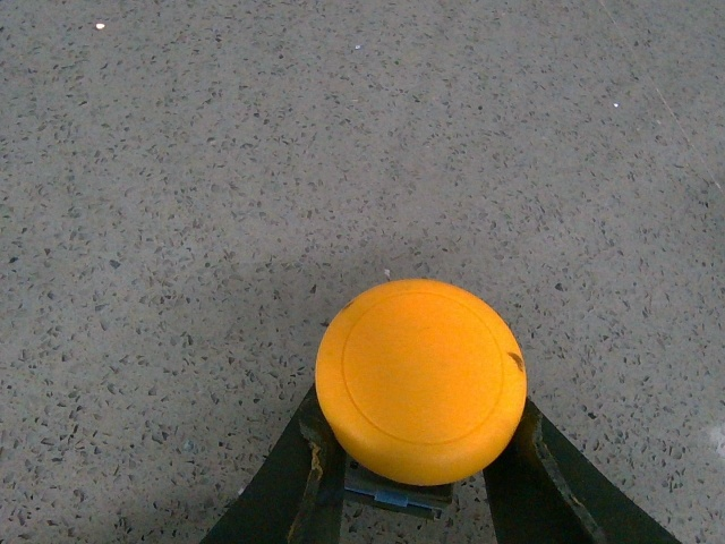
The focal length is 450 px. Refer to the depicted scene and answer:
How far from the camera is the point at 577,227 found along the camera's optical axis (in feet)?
0.627

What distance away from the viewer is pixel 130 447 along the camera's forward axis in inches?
5.28

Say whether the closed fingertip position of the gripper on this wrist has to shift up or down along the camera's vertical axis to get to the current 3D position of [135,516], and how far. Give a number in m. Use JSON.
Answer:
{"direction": "down", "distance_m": 0.048}

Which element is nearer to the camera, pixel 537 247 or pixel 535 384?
pixel 535 384

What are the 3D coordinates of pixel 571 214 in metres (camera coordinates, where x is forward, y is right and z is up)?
(0.194, 0.090, 0.027)

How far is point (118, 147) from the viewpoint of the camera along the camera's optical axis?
178 mm

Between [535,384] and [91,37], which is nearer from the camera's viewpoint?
[535,384]

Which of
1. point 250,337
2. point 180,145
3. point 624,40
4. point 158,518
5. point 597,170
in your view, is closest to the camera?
point 158,518

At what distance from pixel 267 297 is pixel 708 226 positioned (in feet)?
0.646

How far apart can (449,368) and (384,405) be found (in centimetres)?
1.2

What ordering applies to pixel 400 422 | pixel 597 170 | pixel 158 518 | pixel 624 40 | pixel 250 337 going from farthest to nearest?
pixel 624 40
pixel 597 170
pixel 250 337
pixel 158 518
pixel 400 422

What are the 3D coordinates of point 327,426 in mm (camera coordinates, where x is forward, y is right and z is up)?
(74, -6, -24)

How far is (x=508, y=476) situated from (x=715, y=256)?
18.1cm

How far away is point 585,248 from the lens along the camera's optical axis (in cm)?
18.7

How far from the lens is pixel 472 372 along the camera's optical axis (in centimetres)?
7.5

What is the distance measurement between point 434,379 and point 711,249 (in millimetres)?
189

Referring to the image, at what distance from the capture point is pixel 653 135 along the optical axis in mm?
223

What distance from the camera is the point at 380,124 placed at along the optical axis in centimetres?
19.9

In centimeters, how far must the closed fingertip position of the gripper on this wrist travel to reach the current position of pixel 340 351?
2.9

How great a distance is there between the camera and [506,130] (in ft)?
0.686

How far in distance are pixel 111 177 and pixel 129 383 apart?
0.081 metres

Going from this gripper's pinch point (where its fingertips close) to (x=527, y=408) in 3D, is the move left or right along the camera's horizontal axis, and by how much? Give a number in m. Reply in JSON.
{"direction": "right", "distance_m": 0.019}

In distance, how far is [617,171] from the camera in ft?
0.686

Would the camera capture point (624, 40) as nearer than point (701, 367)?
No

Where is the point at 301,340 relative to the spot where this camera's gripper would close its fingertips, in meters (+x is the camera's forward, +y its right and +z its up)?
(0.051, -0.031, -0.003)

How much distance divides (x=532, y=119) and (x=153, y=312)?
0.187m

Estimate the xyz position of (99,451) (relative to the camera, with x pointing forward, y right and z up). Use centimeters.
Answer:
(13.3, -7.8, -5.1)
